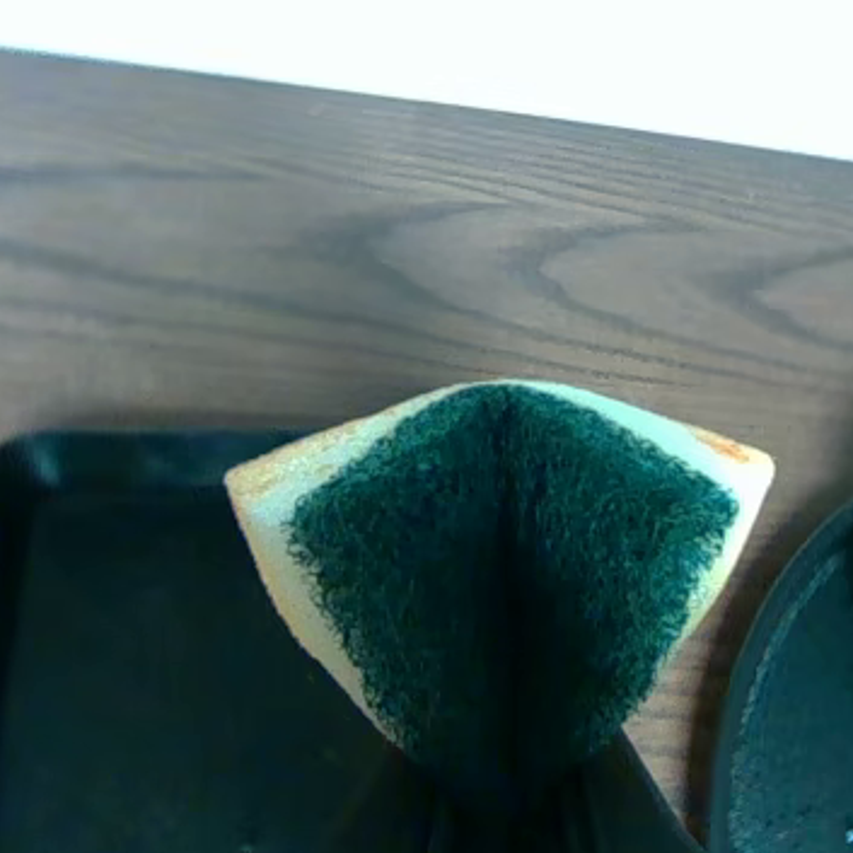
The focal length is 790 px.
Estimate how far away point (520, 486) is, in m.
0.08
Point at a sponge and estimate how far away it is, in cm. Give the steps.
Pixel: (494, 532)
Edge pixels: (341, 685), (623, 403)
Apparent span = √((623 - 341)² + (685 - 403)²) = 399 px
Real span ≈ 4.1 cm
Depth = focal length · real span / apparent span = 790 · 4.1 / 399 = 8.1 cm
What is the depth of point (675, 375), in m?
0.38
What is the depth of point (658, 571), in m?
0.07
